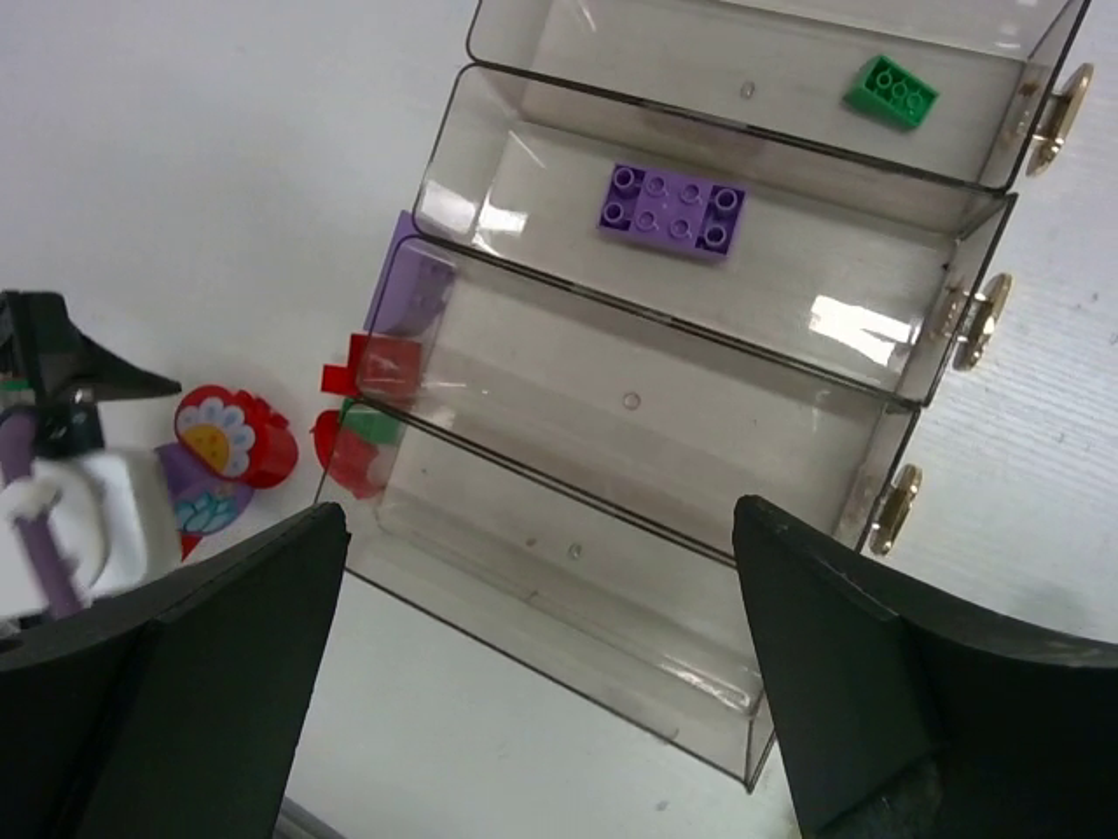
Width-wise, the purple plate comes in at 1.4 inches.
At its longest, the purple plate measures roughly 2.5 inches.
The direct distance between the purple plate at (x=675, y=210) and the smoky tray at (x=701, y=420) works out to 3.9 inches.
